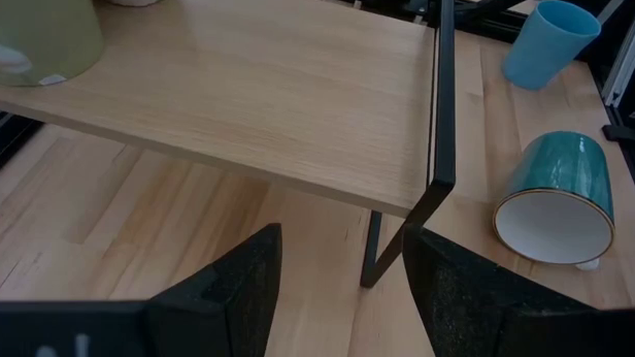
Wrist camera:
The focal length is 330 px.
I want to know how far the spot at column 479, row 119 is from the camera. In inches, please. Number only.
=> 18.3
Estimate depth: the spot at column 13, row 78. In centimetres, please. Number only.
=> 20.1
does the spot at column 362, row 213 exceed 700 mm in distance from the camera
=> no
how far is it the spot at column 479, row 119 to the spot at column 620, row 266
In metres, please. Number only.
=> 0.233
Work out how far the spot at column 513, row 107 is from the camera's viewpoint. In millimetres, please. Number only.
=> 487
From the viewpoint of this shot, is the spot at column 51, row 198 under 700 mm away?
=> yes
